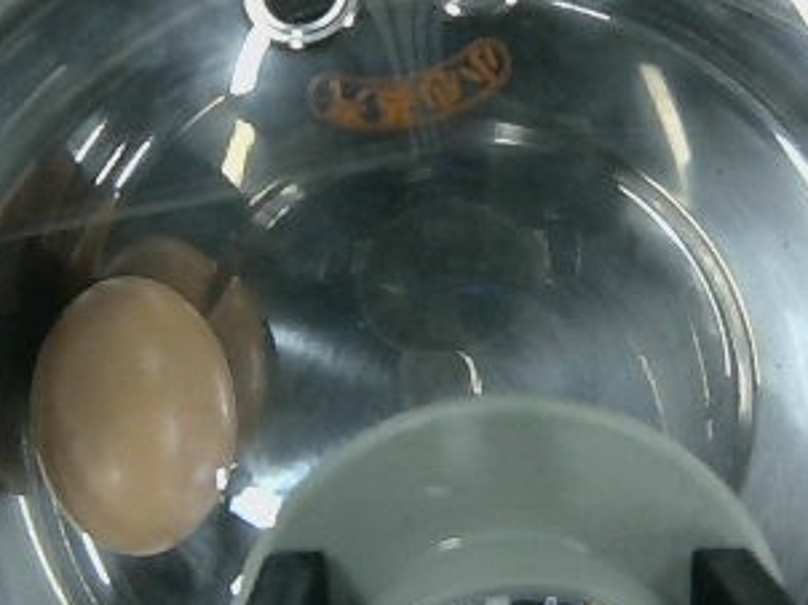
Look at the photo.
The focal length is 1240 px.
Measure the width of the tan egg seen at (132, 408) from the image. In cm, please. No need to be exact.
4 cm
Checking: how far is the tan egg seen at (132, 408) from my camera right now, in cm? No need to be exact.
25 cm
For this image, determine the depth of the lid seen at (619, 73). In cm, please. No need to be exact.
26 cm
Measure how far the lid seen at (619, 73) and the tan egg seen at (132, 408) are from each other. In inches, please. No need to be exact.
5 in
